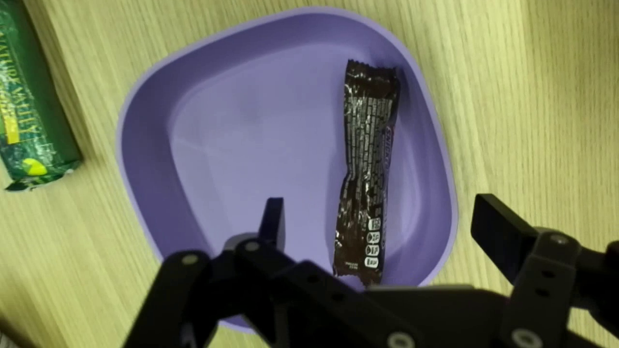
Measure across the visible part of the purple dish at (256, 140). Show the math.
Actual span ≈ 18.5 cm
Opposite edges: (119, 119), (448, 156)
Span in pixels = √((448 − 119)² + (156 − 119)²) = 331 px
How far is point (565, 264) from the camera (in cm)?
9.5
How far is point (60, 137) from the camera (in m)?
0.224
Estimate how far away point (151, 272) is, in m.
0.260
